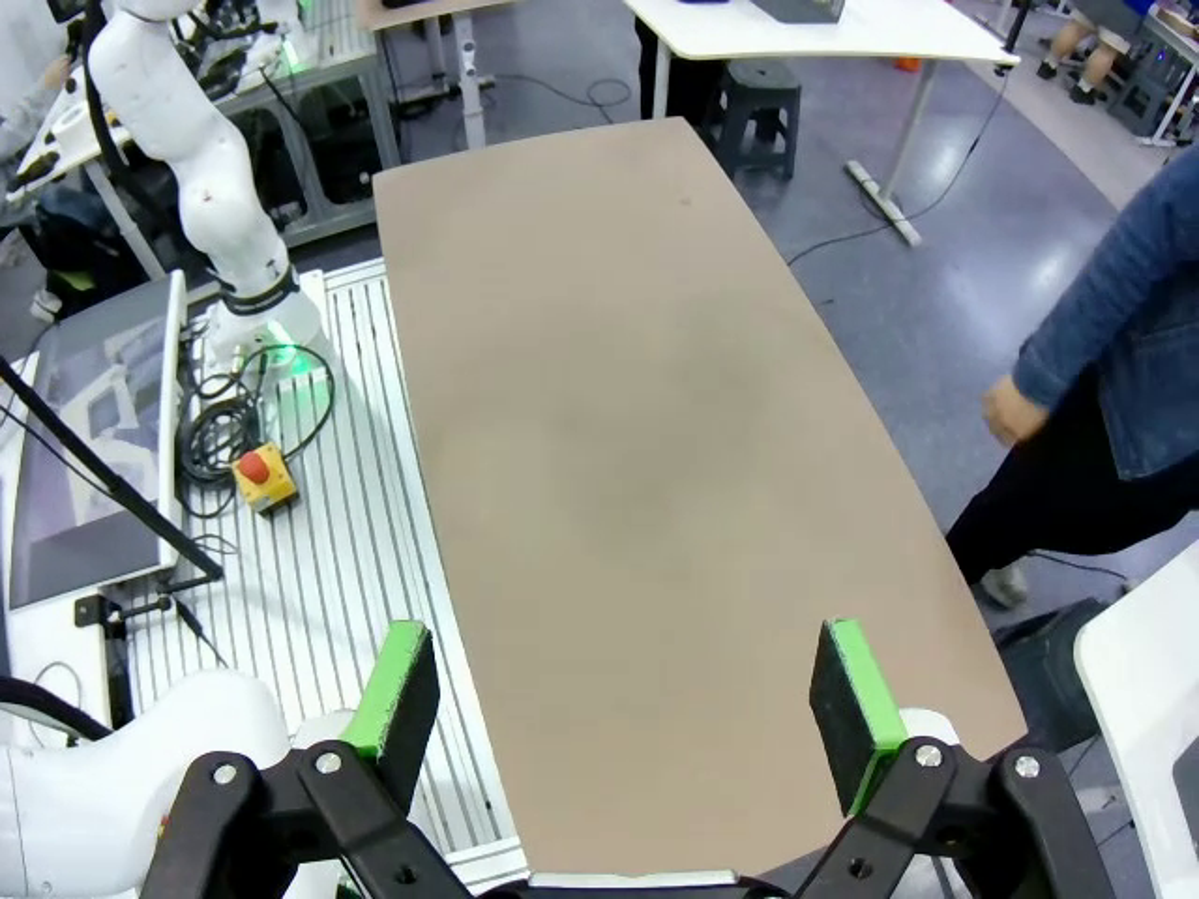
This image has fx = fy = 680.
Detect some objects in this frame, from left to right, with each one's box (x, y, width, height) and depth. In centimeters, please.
- white table: [7, 0, 392, 279], 162.8 cm
- yellow emergency stop box: [232, 442, 66, 71], 88.9 cm
- white table: [626, 0, 393, 245], 155.7 cm
- gray plastic stool: [706, 60, 96, 120], 213.9 cm
- gray plastic stool: [993, 599, 114, 154], 119.6 cm
- white table: [1075, 543, 124, 356], 71.5 cm

